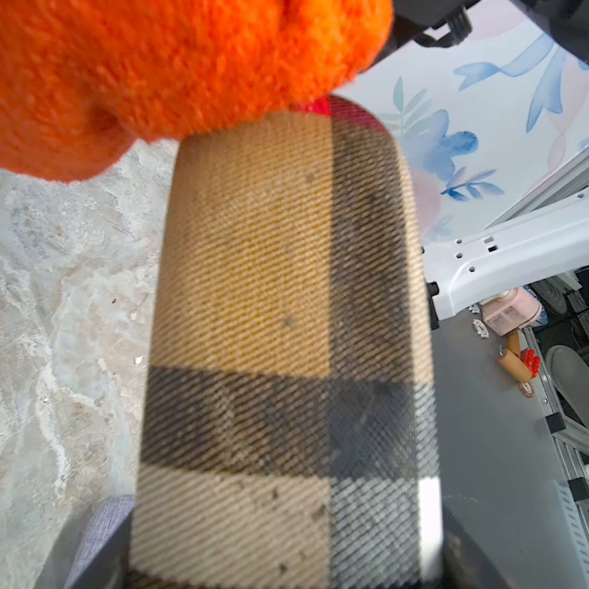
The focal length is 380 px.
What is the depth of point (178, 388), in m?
0.067
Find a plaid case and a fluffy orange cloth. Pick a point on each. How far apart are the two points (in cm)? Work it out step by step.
Plaid case: pixel (287, 512), depth ≈ 6.2 cm
Fluffy orange cloth: pixel (30, 54), depth ≈ 6.5 cm
Difference in the image plane ≈ 8.4 cm
Depth difference = 6.5 - 6.2 = 0.3 cm
Total distance = √(difference in the image plane² + depth difference²) = √(8.4² + 0.3²) = 8.4 cm
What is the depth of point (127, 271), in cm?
38.2
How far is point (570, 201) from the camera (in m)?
0.352
